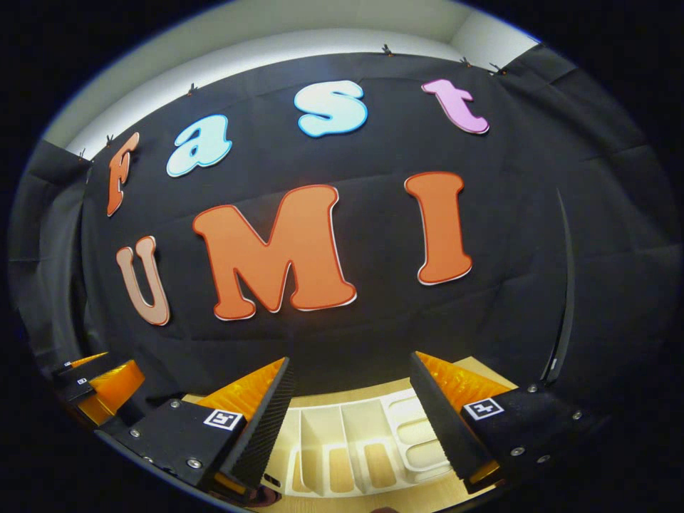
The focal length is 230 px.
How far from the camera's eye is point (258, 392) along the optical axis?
9.5 cm

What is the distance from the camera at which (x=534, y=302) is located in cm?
53.8

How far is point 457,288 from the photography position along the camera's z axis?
52.5 cm

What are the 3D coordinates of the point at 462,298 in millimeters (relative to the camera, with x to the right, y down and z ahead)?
(316, 124, 533)

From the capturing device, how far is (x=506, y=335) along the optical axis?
0.562 m

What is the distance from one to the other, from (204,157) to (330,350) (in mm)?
681

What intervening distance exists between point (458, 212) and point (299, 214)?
371 mm

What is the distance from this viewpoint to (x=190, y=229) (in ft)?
1.563

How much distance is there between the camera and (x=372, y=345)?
0.533m

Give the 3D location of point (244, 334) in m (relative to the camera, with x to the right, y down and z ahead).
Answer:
(-0.245, 0.220, 0.504)

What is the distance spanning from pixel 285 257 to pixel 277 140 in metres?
0.332

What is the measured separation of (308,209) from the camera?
469mm

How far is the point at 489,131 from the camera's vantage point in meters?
0.500

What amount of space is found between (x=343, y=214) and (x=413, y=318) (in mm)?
328

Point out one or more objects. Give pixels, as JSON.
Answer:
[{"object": "white bookshelf", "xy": [346, 445]}]
